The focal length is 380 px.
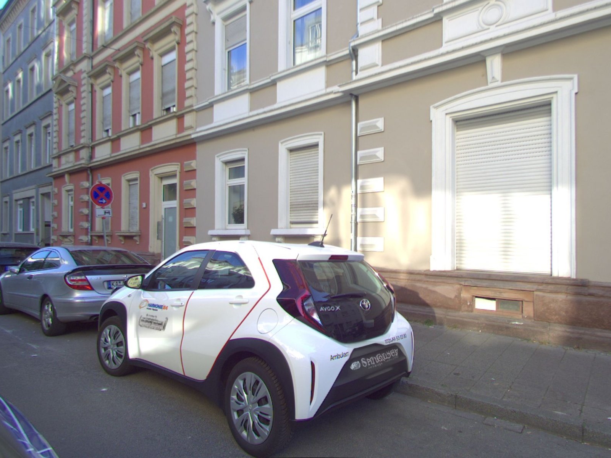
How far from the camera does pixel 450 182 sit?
19.9ft

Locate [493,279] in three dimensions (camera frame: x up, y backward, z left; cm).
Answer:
(-73, -560, -280)

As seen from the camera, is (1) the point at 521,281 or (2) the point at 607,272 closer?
(2) the point at 607,272

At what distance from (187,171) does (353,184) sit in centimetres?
592

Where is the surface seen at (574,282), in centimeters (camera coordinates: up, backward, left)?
(-68, -491, -353)

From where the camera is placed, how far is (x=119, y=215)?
556 inches

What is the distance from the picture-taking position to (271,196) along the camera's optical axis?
894 cm

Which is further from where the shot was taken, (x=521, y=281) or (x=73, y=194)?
(x=73, y=194)

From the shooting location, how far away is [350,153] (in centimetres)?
755

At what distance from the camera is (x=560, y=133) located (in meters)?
5.12

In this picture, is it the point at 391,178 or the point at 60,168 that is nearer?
the point at 391,178

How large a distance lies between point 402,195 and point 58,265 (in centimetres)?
586

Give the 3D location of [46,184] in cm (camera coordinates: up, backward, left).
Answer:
(209, -1891, 1261)

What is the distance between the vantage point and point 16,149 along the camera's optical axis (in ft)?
75.7

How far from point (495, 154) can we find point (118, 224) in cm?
1284

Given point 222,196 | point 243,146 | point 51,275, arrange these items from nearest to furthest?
point 51,275 < point 243,146 < point 222,196

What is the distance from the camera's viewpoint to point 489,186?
5.90 m

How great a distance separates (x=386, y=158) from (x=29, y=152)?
73.1 feet

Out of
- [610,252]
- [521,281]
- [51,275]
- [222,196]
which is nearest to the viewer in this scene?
[610,252]

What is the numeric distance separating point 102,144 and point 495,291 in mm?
14842

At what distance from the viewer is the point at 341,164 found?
7683mm

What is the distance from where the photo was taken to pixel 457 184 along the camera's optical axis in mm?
6165

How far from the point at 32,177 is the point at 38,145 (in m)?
1.82
